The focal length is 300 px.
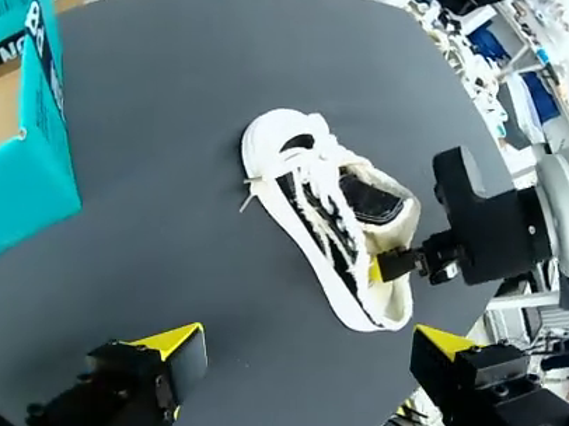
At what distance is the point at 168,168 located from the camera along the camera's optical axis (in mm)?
277

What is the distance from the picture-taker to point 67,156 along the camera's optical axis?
0.730ft

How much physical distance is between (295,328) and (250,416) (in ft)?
0.338

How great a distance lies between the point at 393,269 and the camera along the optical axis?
25.5 cm

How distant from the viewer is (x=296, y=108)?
1.180 feet

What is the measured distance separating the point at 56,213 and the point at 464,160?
13.54 inches

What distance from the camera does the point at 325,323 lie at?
295 mm

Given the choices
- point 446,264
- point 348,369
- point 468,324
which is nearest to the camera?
point 446,264

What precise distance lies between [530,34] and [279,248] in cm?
475.2

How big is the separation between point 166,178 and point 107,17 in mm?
281

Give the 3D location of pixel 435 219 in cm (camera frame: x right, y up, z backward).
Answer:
(22.6, -0.8, -40.5)

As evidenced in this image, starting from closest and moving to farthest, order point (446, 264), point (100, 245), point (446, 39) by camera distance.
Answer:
point (446, 264) < point (100, 245) < point (446, 39)

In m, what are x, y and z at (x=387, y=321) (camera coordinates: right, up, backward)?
(0.104, -0.111, -0.275)

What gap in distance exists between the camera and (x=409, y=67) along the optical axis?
512 millimetres

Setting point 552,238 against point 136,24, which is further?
point 136,24

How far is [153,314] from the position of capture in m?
0.235

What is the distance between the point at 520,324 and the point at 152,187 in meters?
1.910

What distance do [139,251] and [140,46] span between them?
0.256 meters

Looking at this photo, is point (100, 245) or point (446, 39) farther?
point (446, 39)

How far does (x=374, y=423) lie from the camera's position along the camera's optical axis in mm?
278

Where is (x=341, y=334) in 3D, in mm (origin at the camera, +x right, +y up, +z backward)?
(60, -131, -297)

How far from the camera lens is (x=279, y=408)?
249 mm

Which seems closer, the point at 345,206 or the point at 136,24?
the point at 345,206
